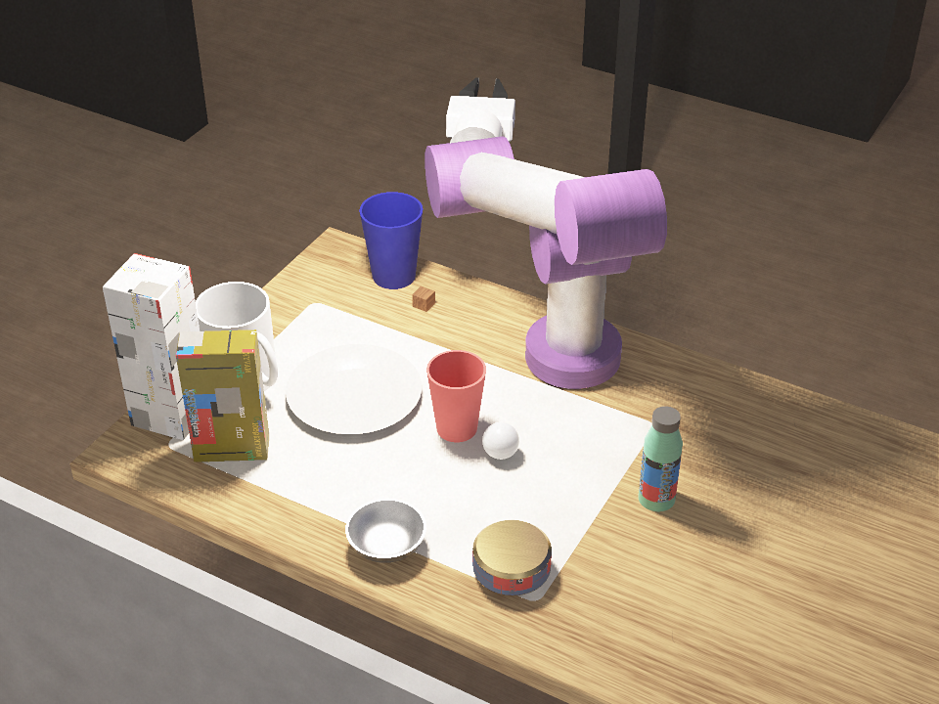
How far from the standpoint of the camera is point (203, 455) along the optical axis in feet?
5.570

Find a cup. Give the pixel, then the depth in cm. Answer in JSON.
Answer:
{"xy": [456, 393], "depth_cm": 166.8}

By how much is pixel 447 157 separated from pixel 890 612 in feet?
2.481

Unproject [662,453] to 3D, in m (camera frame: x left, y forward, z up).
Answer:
(-0.211, 1.586, -0.111)

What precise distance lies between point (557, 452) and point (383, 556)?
0.895 feet

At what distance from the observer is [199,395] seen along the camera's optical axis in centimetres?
163.8

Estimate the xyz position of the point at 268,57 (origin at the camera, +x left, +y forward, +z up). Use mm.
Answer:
(547, 3953, 802)

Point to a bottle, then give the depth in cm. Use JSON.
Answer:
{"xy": [661, 461], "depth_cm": 159.3}

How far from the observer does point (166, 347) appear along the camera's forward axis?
164.0 centimetres

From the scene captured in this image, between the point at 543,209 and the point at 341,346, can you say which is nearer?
the point at 543,209

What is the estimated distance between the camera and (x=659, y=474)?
160.7 centimetres

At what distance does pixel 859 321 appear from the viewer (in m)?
3.081

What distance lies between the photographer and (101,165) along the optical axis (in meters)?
3.542

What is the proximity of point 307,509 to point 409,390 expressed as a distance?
21.9 centimetres

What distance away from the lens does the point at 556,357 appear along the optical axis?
179.6cm

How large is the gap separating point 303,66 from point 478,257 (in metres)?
0.985

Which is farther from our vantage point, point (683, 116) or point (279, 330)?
point (683, 116)

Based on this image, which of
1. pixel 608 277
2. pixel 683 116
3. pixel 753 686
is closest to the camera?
pixel 753 686

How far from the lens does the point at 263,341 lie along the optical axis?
1.725m
